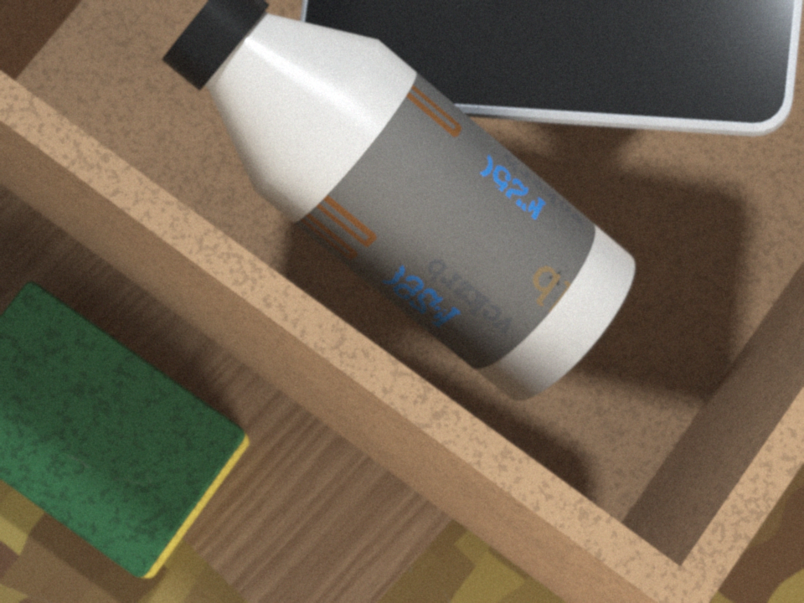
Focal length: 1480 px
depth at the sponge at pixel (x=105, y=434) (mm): 511
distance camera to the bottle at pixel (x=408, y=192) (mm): 385
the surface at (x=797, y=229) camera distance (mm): 555
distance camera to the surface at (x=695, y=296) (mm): 549
